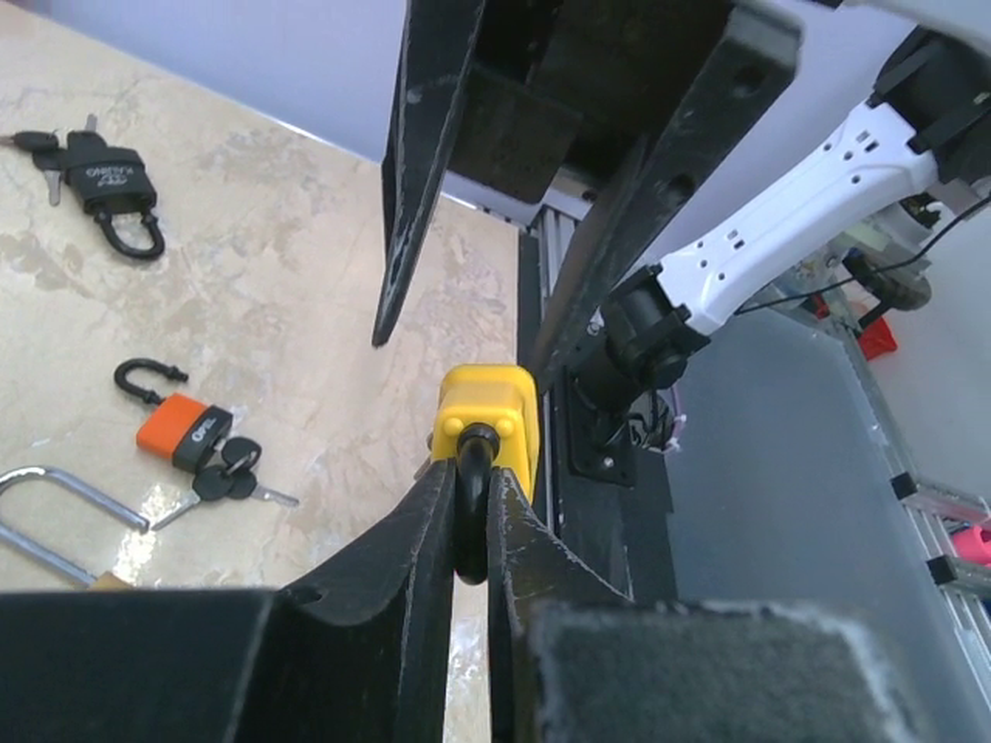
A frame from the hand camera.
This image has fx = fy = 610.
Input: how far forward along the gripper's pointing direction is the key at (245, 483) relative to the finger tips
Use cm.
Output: 13.2 centimeters
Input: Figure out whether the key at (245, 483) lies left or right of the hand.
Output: Left
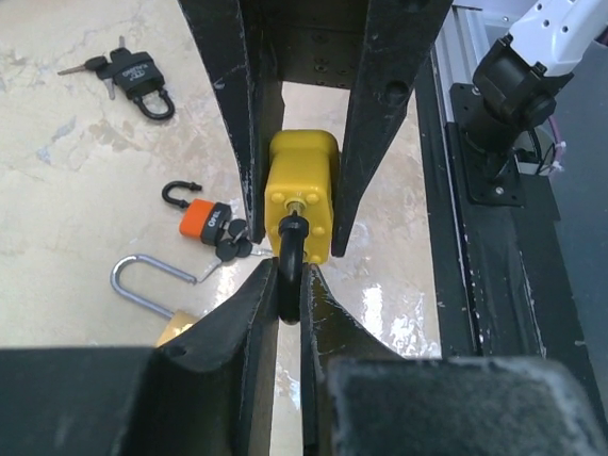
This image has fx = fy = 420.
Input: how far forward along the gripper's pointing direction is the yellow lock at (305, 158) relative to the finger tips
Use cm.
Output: 4.0 centimeters
